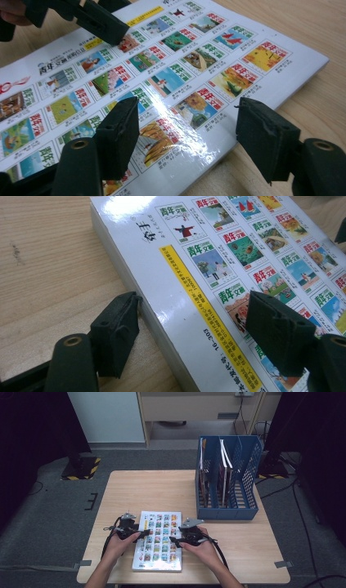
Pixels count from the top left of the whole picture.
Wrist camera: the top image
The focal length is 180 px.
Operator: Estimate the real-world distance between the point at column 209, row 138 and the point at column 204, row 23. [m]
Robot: 0.119
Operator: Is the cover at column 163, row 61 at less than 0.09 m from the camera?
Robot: no
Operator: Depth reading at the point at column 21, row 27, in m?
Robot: 0.252
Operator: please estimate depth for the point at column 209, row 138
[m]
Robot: 0.109
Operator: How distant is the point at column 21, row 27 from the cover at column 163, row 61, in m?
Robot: 0.241
